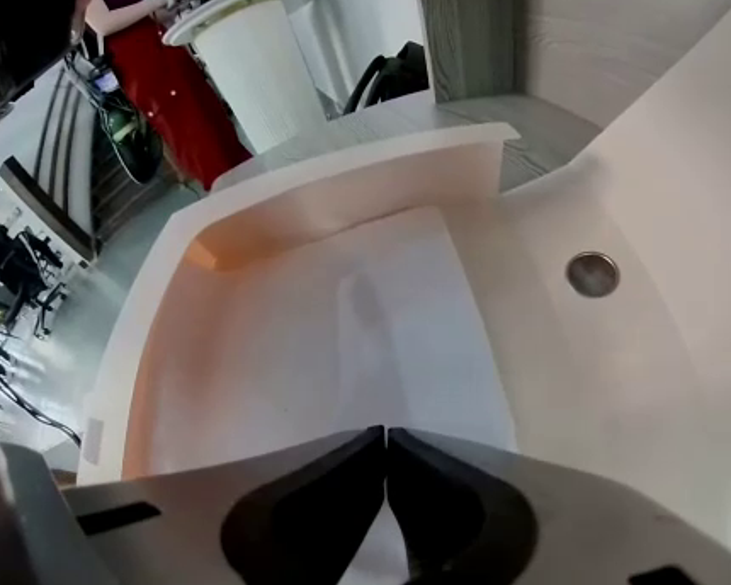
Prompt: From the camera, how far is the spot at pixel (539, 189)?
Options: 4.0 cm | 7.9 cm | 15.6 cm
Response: 15.6 cm

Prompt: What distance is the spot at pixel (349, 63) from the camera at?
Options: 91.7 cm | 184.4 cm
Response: 91.7 cm

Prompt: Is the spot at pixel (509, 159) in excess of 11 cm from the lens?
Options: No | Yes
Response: Yes

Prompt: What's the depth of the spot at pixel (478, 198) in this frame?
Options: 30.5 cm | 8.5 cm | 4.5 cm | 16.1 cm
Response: 16.1 cm

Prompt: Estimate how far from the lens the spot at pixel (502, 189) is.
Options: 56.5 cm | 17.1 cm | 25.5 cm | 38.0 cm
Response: 17.1 cm

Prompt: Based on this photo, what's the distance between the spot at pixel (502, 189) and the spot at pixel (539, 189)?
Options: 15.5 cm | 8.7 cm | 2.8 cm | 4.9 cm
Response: 2.8 cm

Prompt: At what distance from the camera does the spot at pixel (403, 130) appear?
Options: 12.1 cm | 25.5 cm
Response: 25.5 cm

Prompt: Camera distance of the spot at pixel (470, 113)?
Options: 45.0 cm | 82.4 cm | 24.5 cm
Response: 24.5 cm

